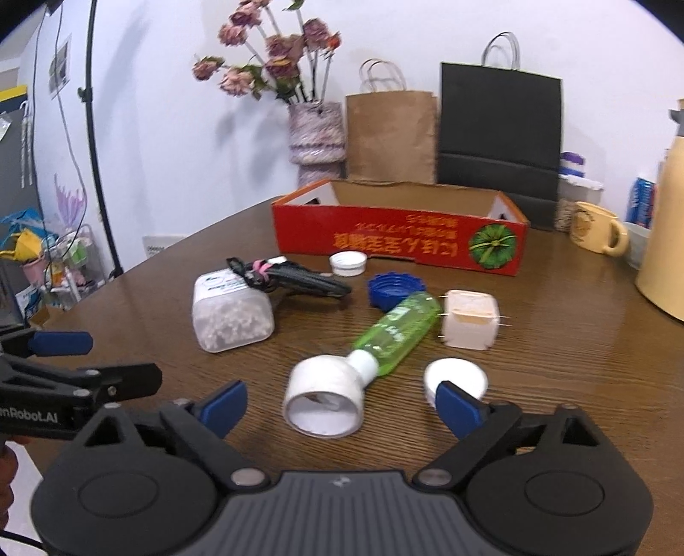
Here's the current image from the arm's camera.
Q1. Do you see a cream plug adapter anywhere? True or false?
A1. true

Q2. Give a pixel on a green bottle, and its distance along the optical axis in cm.
A2. (397,327), 22.2cm

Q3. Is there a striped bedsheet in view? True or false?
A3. false

